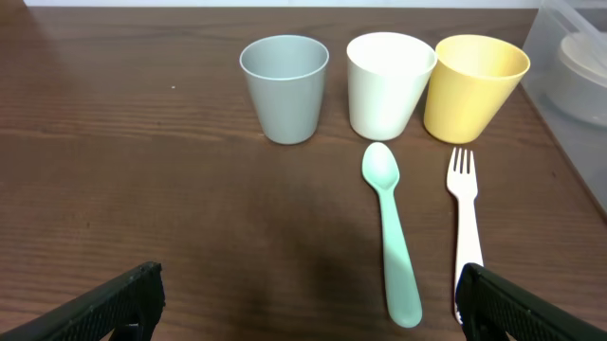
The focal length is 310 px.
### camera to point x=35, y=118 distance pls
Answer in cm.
34.7

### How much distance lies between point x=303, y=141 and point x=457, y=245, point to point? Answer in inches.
6.6

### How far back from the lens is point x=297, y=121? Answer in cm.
28.5

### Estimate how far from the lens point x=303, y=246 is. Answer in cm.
23.9

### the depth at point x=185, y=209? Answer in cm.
26.3

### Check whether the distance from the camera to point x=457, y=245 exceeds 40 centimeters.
No.

